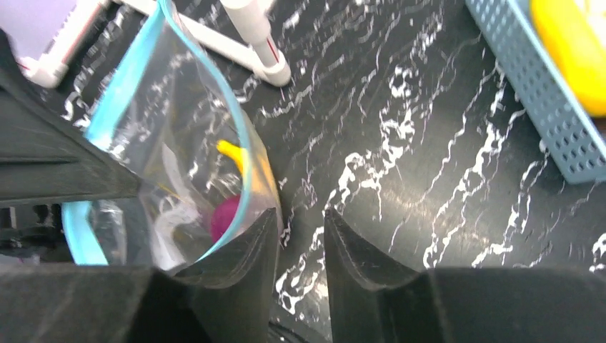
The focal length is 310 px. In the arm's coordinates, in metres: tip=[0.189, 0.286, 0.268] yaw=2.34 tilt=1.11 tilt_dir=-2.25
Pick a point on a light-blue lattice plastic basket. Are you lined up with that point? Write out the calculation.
Light-blue lattice plastic basket: at (573, 139)
Going straight down, the gripper lands at: (343, 232)
Error right in the image ≈ 0.240 m
Error up in the image ≈ 0.088 m
Image right, in the arm's axes = (cos(yaw), sin(yaw)) = (cos(2.34), sin(2.34)) = (-0.696, 0.718)
Image up, in the arm's axes = (-sin(yaw), cos(yaw)) = (-0.718, -0.696)
Move = error right * image right + error up * image up = 0.240 * (-0.696, 0.718) + 0.088 * (-0.718, -0.696) = (-0.230, 0.111) m
Goal = tip + move = (0.189, 0.286) + (-0.230, 0.111) = (-0.041, 0.397) m
Distance to move = sqrt((-0.230)^2 + 0.111^2) = 0.255 m
Lined up (within 0.02 m)? 0.255 >= 0.02, so no
